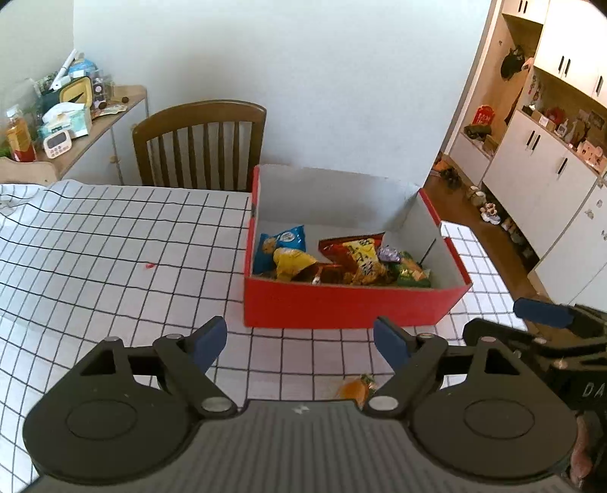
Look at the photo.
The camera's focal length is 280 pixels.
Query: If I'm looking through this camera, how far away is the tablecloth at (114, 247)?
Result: From where the picture was taken, the tablecloth at (114, 247) is about 39.6 centimeters away.
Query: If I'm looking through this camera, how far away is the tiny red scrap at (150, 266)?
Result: From where the picture was taken, the tiny red scrap at (150, 266) is about 38.4 centimeters away.
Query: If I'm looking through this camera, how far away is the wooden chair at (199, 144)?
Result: From where the picture was taken, the wooden chair at (199, 144) is about 89.7 centimeters away.
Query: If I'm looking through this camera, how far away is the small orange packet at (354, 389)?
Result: From where the picture was taken, the small orange packet at (354, 389) is about 28.3 centimeters away.
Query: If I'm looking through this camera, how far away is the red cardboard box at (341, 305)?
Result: From where the picture was taken, the red cardboard box at (341, 305) is about 31.2 centimeters away.
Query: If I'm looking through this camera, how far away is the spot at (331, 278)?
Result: From where the picture was taken, the spot at (331, 278) is about 37.2 centimeters away.
